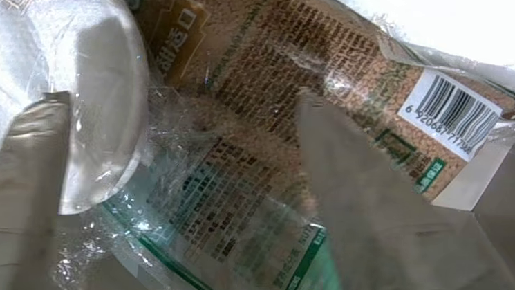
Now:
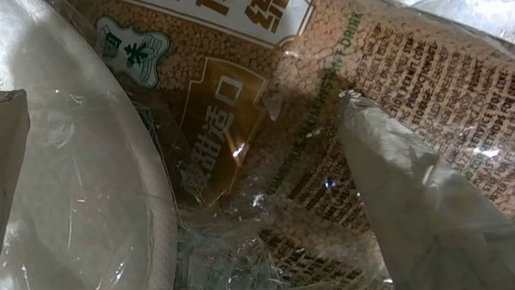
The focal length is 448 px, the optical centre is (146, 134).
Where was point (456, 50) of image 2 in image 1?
[328, 14]
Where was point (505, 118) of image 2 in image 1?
[347, 59]
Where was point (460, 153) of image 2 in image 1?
[319, 77]
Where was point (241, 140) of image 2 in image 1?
[189, 52]
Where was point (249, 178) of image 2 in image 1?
[190, 78]
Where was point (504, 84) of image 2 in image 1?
[351, 39]
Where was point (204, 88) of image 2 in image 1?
[171, 15]
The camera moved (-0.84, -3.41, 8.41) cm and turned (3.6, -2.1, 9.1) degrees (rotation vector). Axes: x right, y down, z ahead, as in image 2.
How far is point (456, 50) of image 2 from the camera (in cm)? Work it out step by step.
Match in image 1: (328, 14)
Lens distortion: small
With the camera's turn undone = (328, 14) rotated by (-3.6, 2.1, -9.1) degrees = (325, 14)
Parallax in x = 325 - 456 = -131 px
Pixels from centre = 325 - 146 = 179 px
Depth = (focal length * move right - pixels from centre * move ahead) / parallax = (448 * (-0.84) - 179 * 8.41) / (-131) = (-376.32 - 1505.39) / (-131) = -1881.71 / (-131) = 14.4 cm
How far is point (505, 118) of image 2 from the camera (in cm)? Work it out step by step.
Match in image 1: (347, 59)
Lens distortion: too large to triangulate
Estimated depth ≈ 13.6 cm
